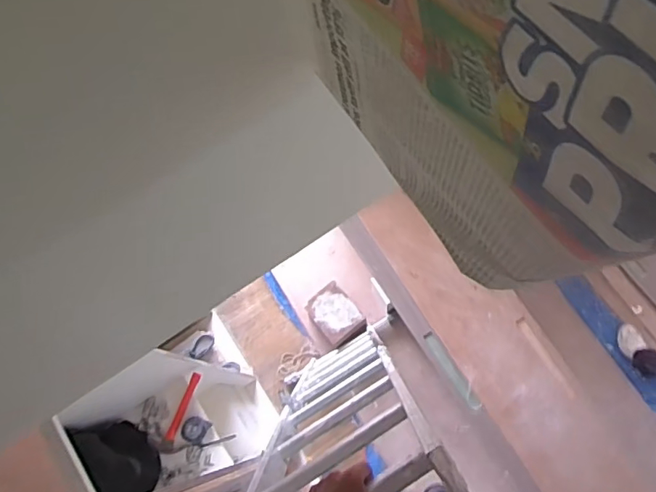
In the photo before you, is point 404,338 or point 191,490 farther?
point 404,338

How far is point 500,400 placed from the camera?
217.6 cm

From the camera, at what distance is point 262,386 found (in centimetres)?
243.2

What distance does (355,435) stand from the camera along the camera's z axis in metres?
0.965

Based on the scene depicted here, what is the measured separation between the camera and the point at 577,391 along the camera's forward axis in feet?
7.275

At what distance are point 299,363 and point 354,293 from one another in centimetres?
42.1

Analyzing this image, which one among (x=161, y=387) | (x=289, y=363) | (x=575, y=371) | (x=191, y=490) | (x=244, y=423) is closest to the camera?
(x=191, y=490)

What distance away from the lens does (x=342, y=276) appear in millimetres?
2627

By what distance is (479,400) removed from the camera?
2.191 metres

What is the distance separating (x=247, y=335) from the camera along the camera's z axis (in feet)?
8.341

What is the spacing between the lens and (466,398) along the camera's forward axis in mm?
2201

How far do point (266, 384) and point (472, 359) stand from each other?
0.912 meters

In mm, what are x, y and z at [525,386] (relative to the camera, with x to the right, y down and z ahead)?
(822, 587, 2204)

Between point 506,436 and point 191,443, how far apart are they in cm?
123.5

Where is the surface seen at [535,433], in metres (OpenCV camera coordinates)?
(0.842, 0.763, 2.141)

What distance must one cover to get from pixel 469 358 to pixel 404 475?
164.6 cm

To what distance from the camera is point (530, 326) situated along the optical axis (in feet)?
7.422

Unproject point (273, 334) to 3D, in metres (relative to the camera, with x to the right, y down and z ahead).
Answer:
(-0.249, 0.414, 2.556)

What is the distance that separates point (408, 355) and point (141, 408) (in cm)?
120.0

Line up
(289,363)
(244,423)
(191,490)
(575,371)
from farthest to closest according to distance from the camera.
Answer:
(289,363)
(575,371)
(244,423)
(191,490)

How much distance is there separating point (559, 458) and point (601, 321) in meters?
0.740

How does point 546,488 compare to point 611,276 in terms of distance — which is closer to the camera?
point 546,488

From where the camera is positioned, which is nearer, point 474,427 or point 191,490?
point 191,490
